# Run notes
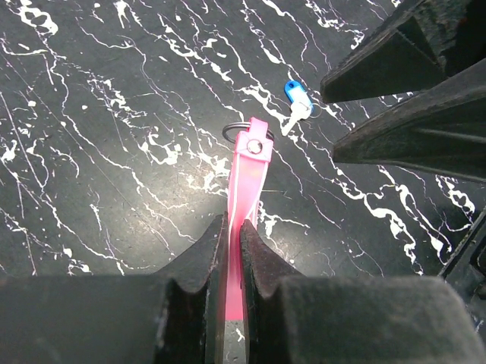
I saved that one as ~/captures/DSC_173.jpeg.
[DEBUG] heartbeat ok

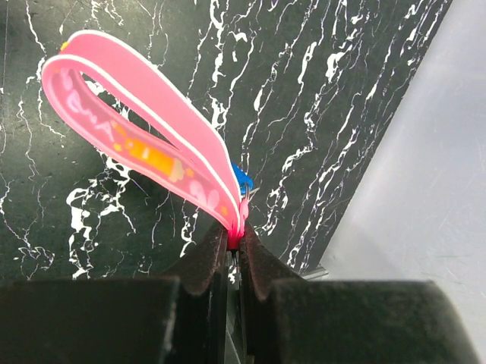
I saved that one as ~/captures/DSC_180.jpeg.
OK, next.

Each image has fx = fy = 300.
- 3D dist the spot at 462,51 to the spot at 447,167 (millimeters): 213
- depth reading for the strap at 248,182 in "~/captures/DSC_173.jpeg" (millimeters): 148
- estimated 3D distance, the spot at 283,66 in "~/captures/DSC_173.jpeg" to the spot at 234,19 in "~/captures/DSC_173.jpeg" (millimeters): 86
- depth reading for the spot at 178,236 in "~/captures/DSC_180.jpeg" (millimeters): 394
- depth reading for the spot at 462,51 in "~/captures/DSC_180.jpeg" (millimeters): 536
